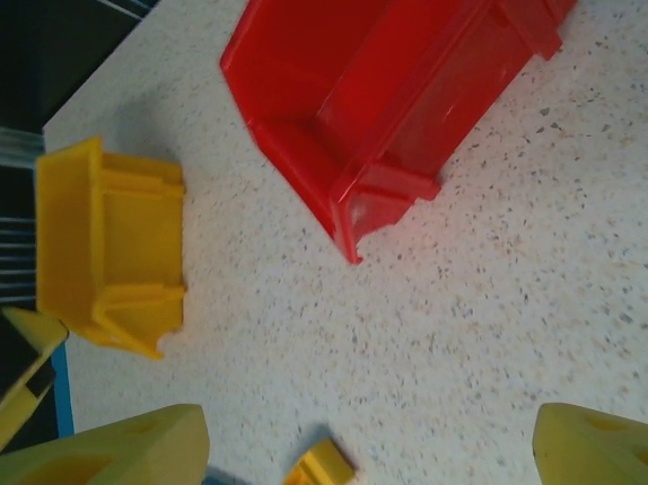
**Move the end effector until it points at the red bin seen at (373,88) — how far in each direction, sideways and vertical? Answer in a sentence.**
To face the red bin seen at (373,88) head-on, the hand should translate 0.2 in to the right and 1.9 in up.

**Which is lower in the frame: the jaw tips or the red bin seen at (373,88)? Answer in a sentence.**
In the frame, the jaw tips appear lower than the red bin seen at (373,88).

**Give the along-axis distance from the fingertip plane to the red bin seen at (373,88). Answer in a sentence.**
Along where the gripper points, the separation between its tips and the red bin seen at (373,88) is 8.9 in.

